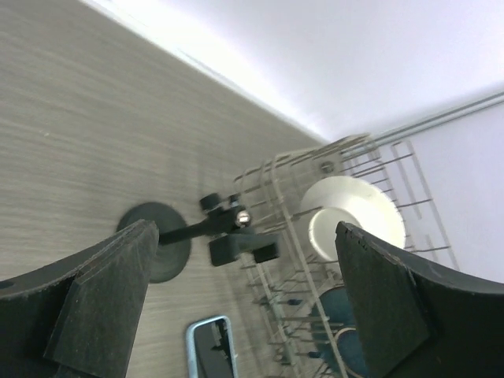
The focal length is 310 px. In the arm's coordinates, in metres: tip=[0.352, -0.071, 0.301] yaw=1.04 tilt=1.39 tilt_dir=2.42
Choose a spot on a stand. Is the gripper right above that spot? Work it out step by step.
Stand: pixel (169, 236)
Where the gripper would land: (55, 286)
Offset right in the picture ≈ 0.105 m
Offset up in the picture ≈ 0.068 m
Picture right, in the arm's axes = (cos(yaw), sin(yaw)) = (cos(1.04), sin(1.04)) = (0.506, 0.862)
Picture up, in the arm's axes = (-sin(yaw), cos(yaw)) = (-0.862, 0.506)
Move = offset right × picture right + offset up × picture up = 0.105 × (0.506, 0.862) + 0.068 × (-0.862, 0.506) = (-0.005, 0.125) m
Target = tip + move = (0.352, -0.071) + (-0.005, 0.125) = (0.347, 0.054) m
Distance to move = √((-0.005)² + 0.125²) = 0.125 m
Lined up (within 0.02 m)? 0.125 ≥ 0.02, so no
